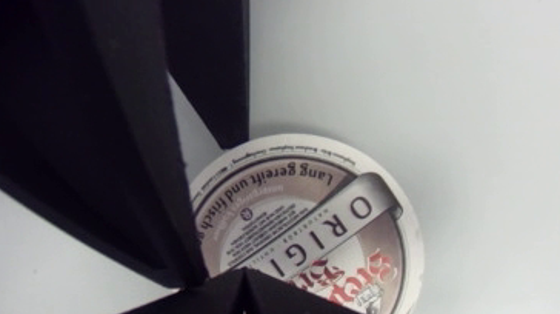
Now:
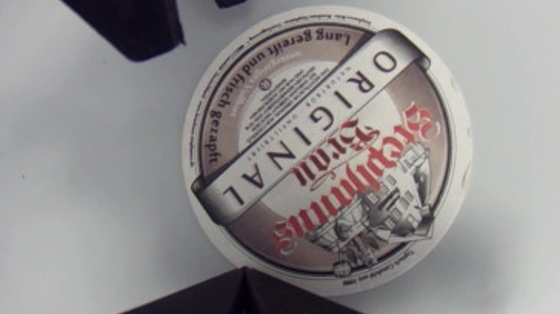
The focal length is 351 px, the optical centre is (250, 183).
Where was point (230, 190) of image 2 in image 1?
hidden
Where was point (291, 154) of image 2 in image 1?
hidden
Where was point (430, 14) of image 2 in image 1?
[410, 156]
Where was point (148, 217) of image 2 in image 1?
hidden
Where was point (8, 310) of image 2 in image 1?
out of view
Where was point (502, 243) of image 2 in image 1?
out of view
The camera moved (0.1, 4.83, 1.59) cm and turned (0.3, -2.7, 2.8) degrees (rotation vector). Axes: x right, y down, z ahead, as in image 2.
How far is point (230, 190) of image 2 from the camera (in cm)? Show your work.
In image 1: hidden, so can't triangulate
Depth ≈ 12.2 cm
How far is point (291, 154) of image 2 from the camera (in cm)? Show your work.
In image 1: hidden, so can't triangulate
Depth ≈ 11.6 cm
